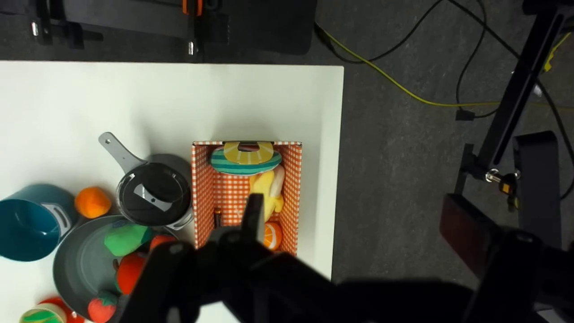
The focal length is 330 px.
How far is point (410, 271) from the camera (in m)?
1.816
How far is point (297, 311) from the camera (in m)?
0.081
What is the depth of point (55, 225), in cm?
61.7
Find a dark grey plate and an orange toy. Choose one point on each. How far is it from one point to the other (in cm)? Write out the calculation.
Dark grey plate: pixel (84, 272), depth: about 64.8 cm
Orange toy: pixel (92, 203), depth: about 57.8 cm
Difference across the image: about 15.5 cm
Depth difference = 64.8 - 57.8 = 7.0 cm
Straight-line distance = sqrt(difference across the image^2 + depth difference^2) = sqrt(15.5^2 + 7.0^2) = 17.0 cm
